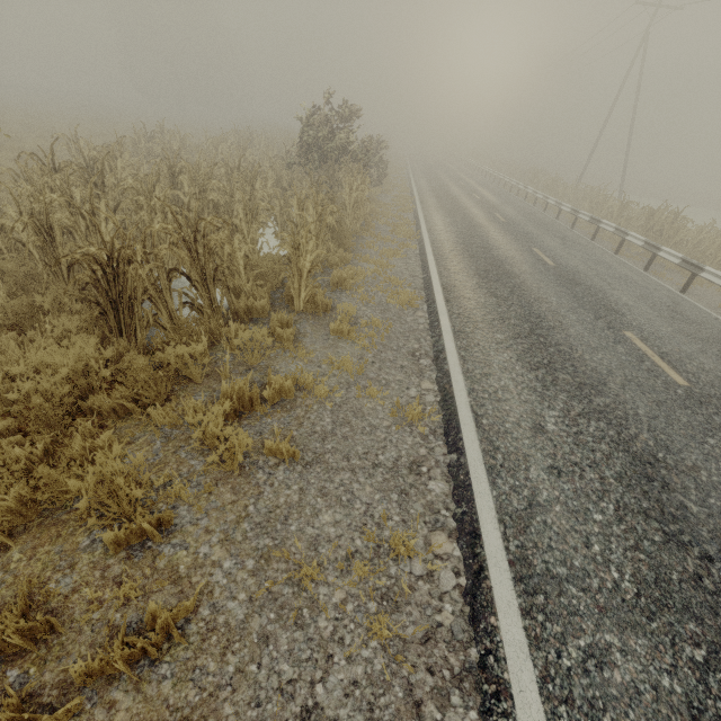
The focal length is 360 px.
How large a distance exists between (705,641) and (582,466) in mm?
1575

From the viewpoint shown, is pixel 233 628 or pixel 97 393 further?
pixel 97 393

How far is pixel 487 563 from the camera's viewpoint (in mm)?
2953

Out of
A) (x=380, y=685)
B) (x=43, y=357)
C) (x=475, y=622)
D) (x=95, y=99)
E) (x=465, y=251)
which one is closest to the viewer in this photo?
(x=380, y=685)

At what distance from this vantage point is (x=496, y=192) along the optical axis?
24625 mm

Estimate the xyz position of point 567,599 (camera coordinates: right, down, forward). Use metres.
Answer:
(1.58, 1.83, 2.75)

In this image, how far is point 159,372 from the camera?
385cm

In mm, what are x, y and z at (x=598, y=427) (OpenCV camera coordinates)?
(2964, 834, 4484)

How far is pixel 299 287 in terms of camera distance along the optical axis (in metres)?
6.29

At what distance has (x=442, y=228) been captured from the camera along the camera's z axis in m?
13.0

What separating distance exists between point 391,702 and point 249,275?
20.6ft

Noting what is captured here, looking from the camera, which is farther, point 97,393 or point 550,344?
point 550,344

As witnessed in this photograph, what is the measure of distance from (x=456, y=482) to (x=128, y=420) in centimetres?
363

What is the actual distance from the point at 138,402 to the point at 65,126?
88.6ft

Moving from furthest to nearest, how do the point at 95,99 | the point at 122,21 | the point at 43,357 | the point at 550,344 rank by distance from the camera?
the point at 95,99 → the point at 122,21 → the point at 550,344 → the point at 43,357

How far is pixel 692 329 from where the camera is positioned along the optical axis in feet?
25.5

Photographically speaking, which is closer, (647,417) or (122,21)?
(647,417)

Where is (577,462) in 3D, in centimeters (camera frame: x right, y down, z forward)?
(238, 112, 396)

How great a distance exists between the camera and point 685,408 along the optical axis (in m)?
5.05

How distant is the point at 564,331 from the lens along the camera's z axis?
671 centimetres

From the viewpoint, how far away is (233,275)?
6375mm

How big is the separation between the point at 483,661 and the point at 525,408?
2938 mm
